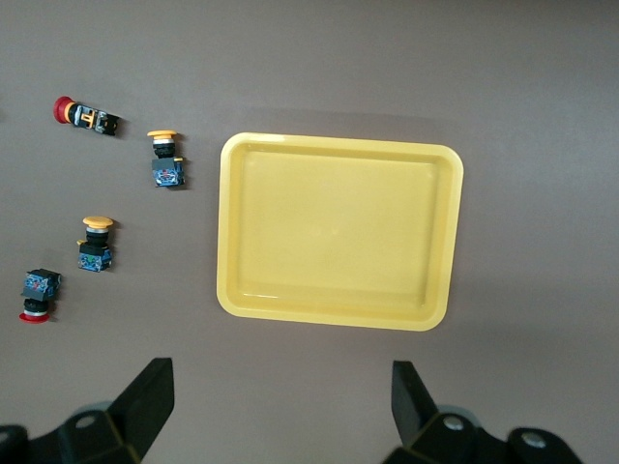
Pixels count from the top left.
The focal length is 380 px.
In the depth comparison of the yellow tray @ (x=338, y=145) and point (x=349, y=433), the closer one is the yellow tray @ (x=338, y=145).
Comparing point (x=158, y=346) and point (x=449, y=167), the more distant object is point (x=158, y=346).
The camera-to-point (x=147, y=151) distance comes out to 554 mm.
